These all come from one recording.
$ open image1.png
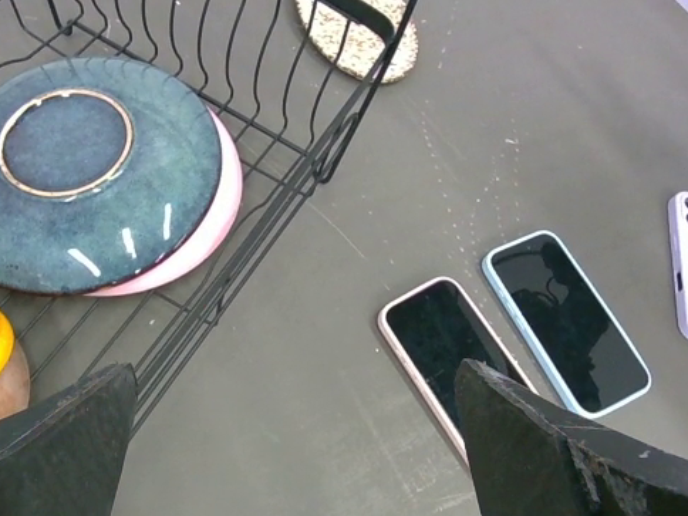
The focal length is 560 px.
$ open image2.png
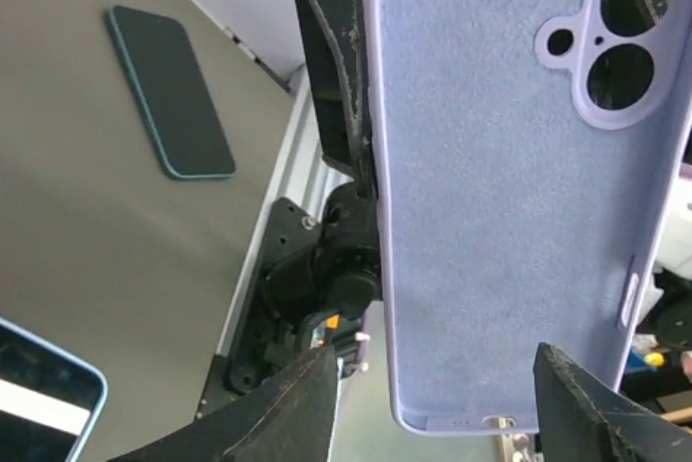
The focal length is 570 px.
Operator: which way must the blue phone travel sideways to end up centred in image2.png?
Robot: Right
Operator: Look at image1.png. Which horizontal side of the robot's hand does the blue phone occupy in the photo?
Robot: Right
